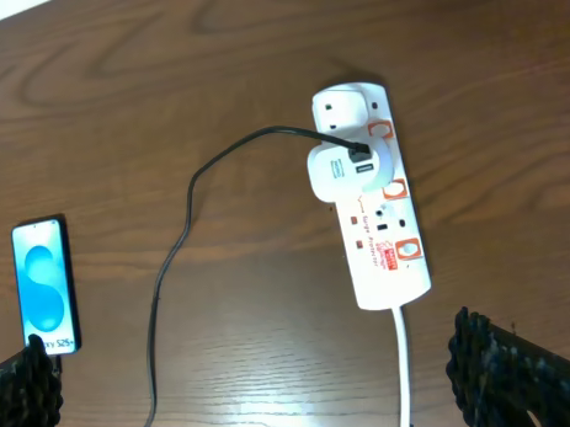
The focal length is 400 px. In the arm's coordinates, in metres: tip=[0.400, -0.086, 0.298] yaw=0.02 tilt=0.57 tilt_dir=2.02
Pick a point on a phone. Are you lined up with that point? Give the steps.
Phone: at (41, 247)
Where the gripper would land: (320, 281)
Offset right in the image ≈ -0.324 m
Offset up in the image ≈ 0.031 m
Image right, in the arm's axes = (cos(yaw), sin(yaw)) = (cos(0.02), sin(0.02)) = (1.000, 0.020)
Image up, in the arm's axes = (-sin(yaw), cos(yaw)) = (-0.020, 1.000)
Move = offset right × image right + offset up × image up = -0.324 × (1.000, 0.020) + 0.031 × (-0.020, 1.000) = (-0.325, 0.025) m
Target = tip + move = (0.400, -0.086) + (-0.325, 0.025) = (0.075, -0.061) m
Distance to move = √((-0.325)² + 0.025²) = 0.326 m
Lined up (within 0.02 m)? 0.326 ≥ 0.02, so no
